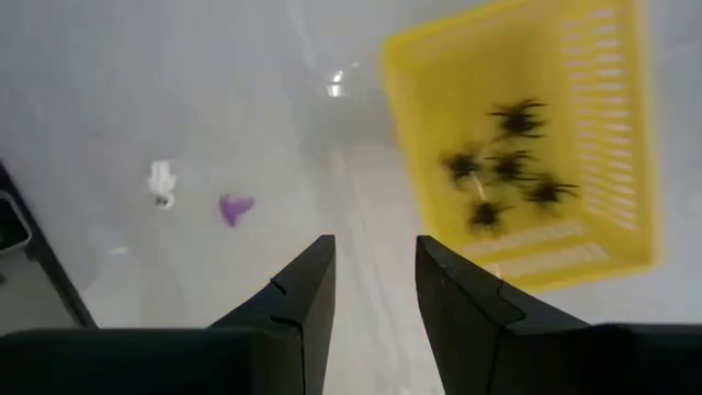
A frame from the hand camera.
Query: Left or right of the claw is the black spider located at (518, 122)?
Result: right
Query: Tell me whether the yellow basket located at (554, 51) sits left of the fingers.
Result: no
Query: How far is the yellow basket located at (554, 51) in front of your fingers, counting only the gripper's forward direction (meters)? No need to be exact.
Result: 0.13m
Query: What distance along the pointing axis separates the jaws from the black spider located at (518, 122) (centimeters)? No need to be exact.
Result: 13cm
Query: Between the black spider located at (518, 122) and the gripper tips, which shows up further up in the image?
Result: the black spider located at (518, 122)
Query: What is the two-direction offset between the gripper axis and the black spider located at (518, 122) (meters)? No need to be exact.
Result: right by 0.09m / up by 0.02m
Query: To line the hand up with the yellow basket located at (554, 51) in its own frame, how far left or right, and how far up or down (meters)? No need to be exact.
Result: right by 0.11m / up by 0.06m
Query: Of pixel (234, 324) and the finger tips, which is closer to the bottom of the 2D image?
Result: pixel (234, 324)
